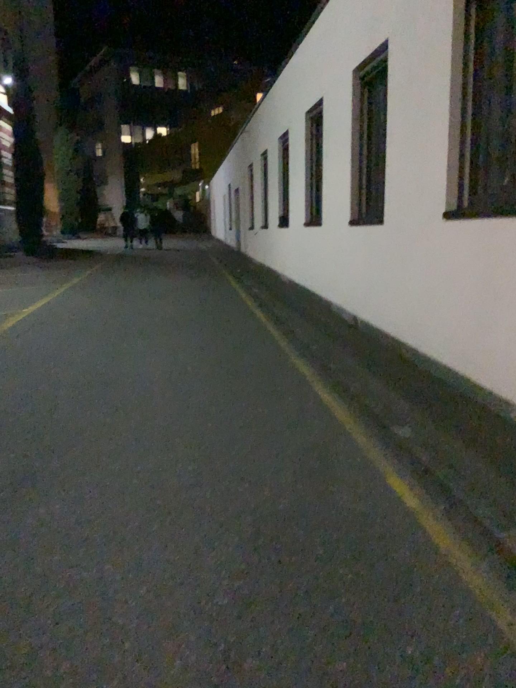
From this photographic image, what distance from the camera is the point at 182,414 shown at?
406 cm

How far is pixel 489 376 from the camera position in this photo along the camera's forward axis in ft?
12.6

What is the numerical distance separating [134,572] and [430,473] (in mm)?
1736

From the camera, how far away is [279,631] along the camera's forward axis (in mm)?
1954

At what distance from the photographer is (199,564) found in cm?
232

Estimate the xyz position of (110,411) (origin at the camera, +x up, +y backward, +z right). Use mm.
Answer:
(-533, -4078, -1045)

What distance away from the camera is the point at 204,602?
6.88ft

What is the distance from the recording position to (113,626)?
1.97m

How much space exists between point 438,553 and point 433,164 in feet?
10.4

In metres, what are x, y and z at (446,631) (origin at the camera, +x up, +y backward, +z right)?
(-1.03, -1.99, 0.66)

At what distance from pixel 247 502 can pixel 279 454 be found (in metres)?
0.63

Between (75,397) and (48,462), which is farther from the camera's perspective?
(75,397)

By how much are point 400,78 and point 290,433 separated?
10.6 feet

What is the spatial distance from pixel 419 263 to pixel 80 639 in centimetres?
391

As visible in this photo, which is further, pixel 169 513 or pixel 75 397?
pixel 75 397

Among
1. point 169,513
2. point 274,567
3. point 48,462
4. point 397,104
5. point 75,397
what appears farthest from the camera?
point 397,104

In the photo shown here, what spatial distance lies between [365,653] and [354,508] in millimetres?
980

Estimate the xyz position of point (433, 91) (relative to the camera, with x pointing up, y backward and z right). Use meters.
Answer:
(1.90, -4.44, 1.36)

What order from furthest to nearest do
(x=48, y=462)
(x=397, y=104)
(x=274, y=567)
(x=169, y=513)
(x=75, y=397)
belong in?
1. (x=397, y=104)
2. (x=75, y=397)
3. (x=48, y=462)
4. (x=169, y=513)
5. (x=274, y=567)

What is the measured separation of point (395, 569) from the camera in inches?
92.0

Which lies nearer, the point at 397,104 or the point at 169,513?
the point at 169,513

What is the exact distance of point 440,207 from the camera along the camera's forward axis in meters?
4.53

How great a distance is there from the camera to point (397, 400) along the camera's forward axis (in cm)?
433
